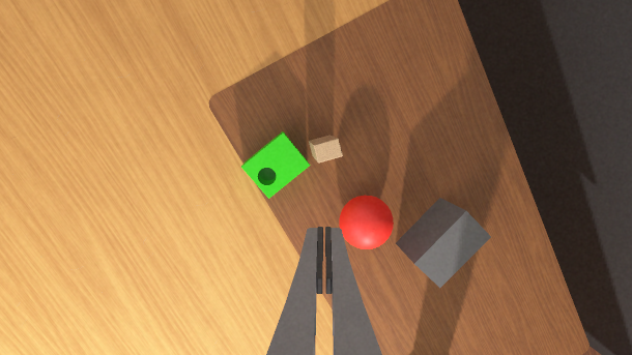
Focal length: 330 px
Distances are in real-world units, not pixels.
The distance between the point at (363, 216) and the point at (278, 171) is 121 millimeters.
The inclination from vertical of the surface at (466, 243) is 90°.
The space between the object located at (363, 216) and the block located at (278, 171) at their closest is 74 millimeters.
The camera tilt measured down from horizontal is 78°.
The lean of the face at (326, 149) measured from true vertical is 90°.
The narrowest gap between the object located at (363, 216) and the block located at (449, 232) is 38 millimeters.
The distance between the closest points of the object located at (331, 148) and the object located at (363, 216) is 66 millimeters.
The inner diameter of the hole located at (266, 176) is 23 millimeters.
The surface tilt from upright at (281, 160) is 90°.
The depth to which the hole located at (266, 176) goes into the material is 32 millimeters.
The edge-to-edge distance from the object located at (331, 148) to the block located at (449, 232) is 168 millimeters.
